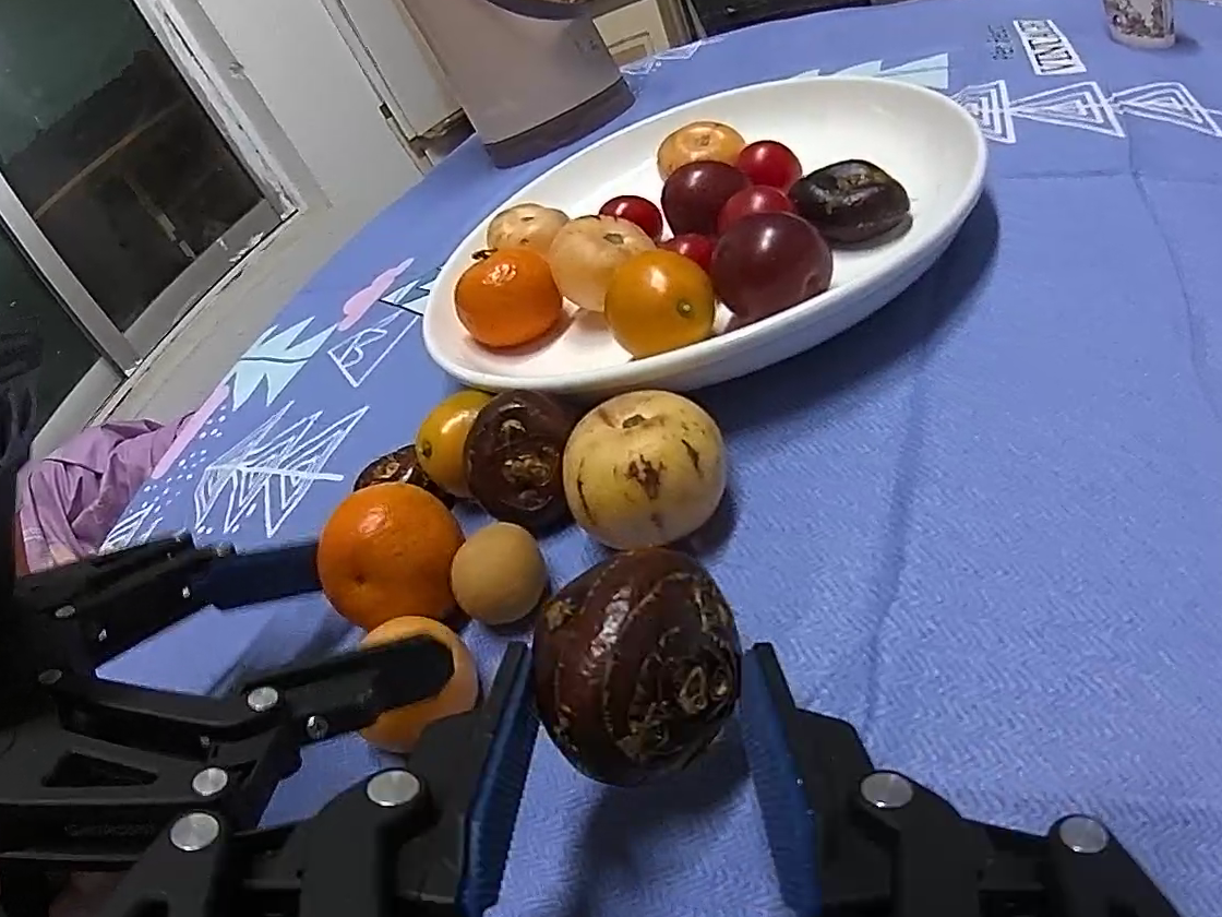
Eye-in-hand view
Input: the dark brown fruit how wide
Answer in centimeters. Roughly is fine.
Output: 4 cm
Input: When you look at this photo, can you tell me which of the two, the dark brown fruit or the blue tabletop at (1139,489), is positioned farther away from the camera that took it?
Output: the blue tabletop
